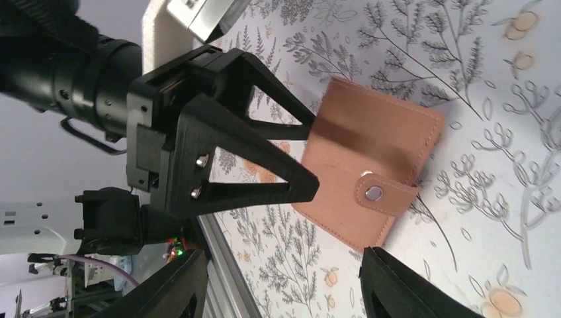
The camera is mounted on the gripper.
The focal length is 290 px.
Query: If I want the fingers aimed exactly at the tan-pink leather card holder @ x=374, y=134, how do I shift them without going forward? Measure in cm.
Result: Right: 5.4 cm, up: 1.0 cm.
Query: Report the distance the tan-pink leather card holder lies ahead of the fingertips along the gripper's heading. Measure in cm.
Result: 10.0 cm.
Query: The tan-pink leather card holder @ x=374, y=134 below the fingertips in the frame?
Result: No.
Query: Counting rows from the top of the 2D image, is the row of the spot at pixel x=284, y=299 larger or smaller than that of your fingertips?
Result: Larger.
